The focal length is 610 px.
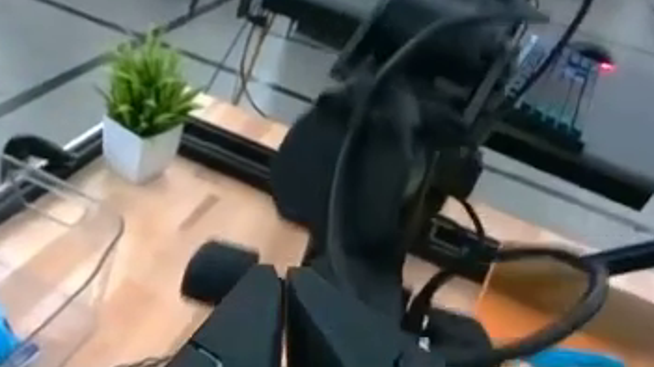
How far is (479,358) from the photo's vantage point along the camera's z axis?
35.5 centimetres

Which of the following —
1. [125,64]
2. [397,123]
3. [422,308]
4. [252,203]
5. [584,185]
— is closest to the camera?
[397,123]

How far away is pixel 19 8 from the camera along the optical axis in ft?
9.97

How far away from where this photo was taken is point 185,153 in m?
0.74

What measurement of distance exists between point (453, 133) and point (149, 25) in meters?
3.28

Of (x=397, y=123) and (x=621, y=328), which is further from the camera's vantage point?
(x=621, y=328)

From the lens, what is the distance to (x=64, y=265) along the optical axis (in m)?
0.53

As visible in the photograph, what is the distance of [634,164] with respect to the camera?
3.142 feet

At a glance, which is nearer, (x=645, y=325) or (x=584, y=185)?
(x=645, y=325)

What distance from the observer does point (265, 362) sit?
69 mm

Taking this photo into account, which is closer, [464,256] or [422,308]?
[422,308]

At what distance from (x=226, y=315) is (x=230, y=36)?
346.7cm

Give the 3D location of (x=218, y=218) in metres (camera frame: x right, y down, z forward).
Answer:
(-0.120, 0.039, 0.658)

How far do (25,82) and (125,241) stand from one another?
7.254 feet

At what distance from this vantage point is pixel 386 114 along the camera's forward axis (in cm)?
27.9

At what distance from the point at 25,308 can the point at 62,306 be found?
1.21 inches

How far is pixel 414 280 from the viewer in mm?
676

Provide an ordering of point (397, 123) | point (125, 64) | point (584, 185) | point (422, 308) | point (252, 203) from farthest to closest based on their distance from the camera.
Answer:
point (584, 185)
point (252, 203)
point (125, 64)
point (422, 308)
point (397, 123)

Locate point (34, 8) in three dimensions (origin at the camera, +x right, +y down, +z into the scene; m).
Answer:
(-1.596, -0.964, 3.089)

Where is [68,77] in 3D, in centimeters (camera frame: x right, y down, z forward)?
(-117.1, -48.4, 258.7)

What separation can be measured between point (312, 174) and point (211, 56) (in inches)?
116.44

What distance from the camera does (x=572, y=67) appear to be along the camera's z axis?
1.19 m

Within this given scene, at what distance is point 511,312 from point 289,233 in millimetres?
246
